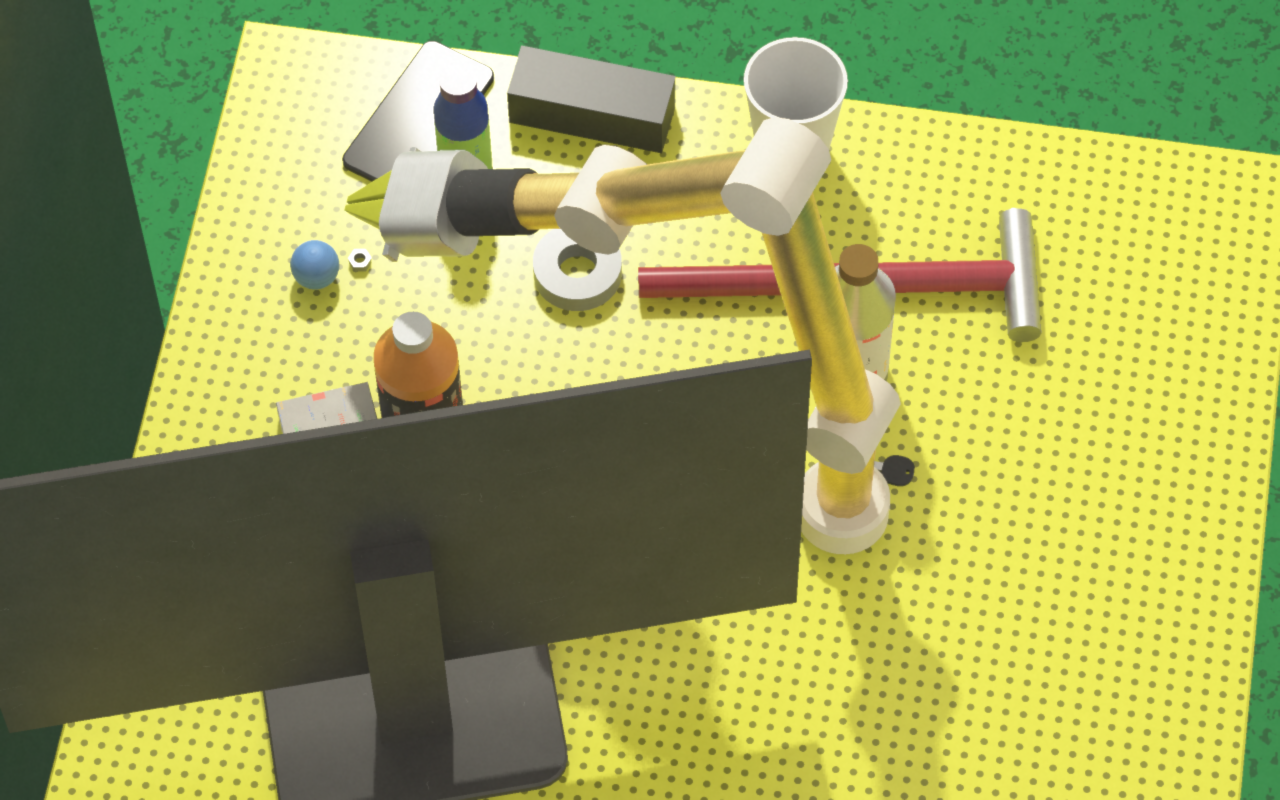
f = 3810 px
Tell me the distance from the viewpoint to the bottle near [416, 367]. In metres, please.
2.92m
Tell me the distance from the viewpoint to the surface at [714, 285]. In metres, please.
3.06m
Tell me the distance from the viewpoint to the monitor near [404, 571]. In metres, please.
2.64m
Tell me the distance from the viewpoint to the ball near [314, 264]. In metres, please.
3.05m
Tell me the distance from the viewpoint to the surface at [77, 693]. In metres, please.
2.77m
